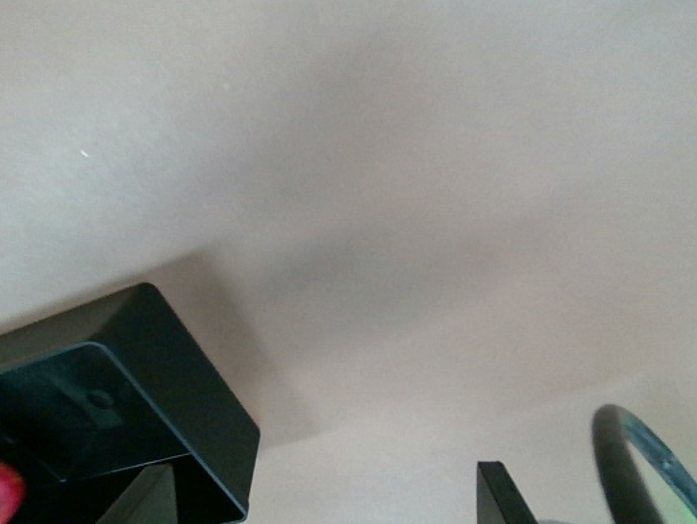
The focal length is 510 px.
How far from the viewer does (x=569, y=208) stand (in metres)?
0.410

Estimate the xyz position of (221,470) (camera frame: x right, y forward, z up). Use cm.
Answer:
(-11.8, 47.3, -19.5)

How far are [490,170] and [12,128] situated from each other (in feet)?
1.274

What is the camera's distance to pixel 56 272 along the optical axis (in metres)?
0.494

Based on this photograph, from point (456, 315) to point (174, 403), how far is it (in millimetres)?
264

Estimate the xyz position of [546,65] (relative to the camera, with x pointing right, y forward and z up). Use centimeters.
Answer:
(13.9, 36.0, 13.7)

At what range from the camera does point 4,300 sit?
1.701ft

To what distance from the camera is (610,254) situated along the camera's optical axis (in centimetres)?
42.5

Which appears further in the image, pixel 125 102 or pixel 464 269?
pixel 464 269

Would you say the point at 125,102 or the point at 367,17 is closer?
the point at 367,17

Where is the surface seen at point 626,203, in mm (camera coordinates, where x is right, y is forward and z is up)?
(220, 402, 46)

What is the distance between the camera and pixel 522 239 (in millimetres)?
427

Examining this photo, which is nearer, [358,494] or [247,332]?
[247,332]

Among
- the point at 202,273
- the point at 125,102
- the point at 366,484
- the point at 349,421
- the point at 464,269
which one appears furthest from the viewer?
the point at 366,484

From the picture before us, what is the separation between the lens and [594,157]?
38.7cm

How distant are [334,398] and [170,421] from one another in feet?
0.575

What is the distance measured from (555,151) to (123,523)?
0.373m

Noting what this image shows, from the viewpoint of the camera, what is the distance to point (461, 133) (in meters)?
0.390

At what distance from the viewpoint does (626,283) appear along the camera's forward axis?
1.432 feet

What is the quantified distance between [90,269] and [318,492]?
14.63 inches

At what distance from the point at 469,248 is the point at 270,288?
184 millimetres

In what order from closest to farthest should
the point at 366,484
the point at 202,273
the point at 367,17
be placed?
1. the point at 367,17
2. the point at 202,273
3. the point at 366,484

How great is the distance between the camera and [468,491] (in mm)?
592
